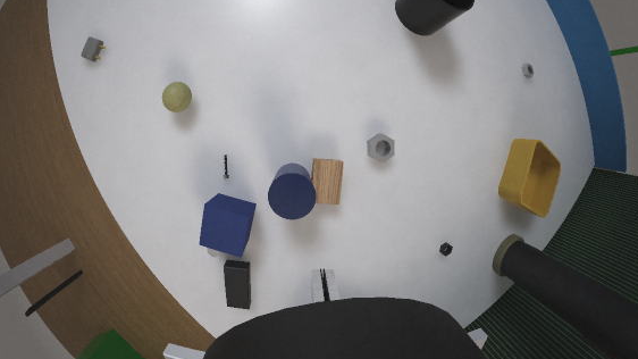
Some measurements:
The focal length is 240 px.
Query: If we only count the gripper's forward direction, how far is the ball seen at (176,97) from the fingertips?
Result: 15.3 cm
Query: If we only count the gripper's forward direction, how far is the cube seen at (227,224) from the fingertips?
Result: 14.4 cm
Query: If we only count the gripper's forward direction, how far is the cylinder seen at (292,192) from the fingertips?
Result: 11.8 cm
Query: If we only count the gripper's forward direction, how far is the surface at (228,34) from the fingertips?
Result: 19.0 cm
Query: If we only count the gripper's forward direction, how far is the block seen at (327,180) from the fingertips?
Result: 17.5 cm
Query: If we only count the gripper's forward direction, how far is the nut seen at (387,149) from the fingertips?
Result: 19.3 cm
